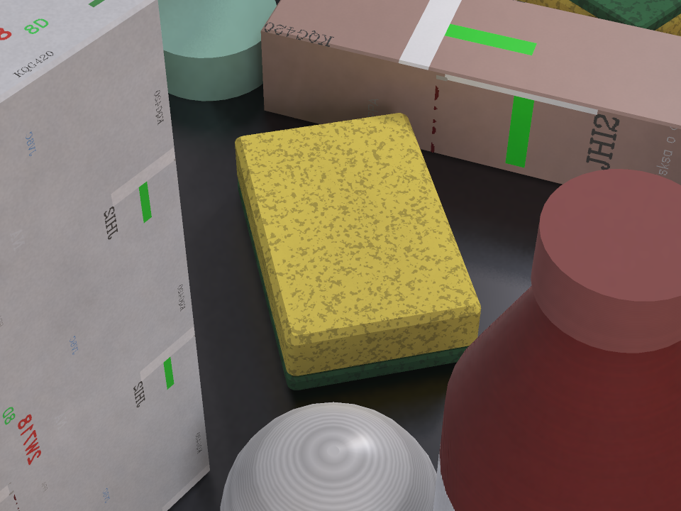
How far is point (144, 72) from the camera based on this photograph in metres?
0.280

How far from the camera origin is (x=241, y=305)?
43.6 cm

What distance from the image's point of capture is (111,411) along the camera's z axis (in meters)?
0.335

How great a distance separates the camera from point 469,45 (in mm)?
464

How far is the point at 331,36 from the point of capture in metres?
0.467

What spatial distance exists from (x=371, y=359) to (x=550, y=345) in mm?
174

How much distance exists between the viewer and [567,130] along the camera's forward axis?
45.5 cm

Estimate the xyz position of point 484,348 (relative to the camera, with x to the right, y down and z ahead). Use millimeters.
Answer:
(27, 17, 258)

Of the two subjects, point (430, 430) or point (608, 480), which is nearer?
point (608, 480)

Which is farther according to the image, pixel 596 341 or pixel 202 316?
pixel 202 316

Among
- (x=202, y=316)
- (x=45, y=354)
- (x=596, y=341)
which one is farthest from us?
(x=202, y=316)

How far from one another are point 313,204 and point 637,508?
205mm

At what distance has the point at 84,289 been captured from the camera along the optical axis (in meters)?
0.300

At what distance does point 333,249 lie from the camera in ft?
1.374

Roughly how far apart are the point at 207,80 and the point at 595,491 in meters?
0.285

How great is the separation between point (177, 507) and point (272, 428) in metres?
0.057

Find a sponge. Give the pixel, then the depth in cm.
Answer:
(354, 251), 41.8 cm

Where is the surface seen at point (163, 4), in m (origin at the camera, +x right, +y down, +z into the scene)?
(-0.064, -0.091, 0.506)
